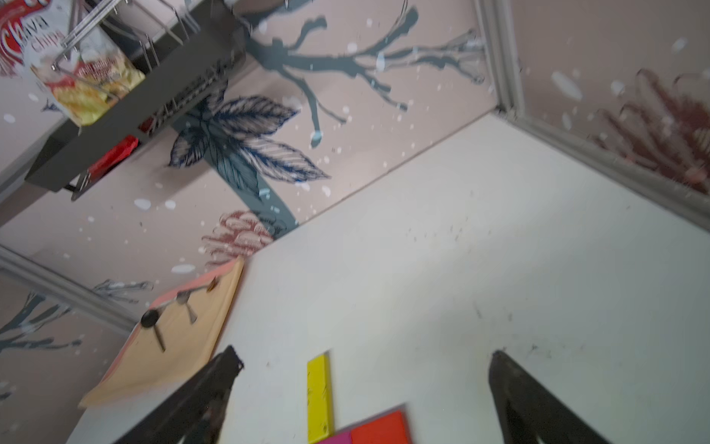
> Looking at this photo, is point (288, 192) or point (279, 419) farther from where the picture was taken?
Point (288, 192)
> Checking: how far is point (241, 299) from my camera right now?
0.542 m
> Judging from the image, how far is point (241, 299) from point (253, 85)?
0.418 m
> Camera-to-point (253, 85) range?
0.526 m
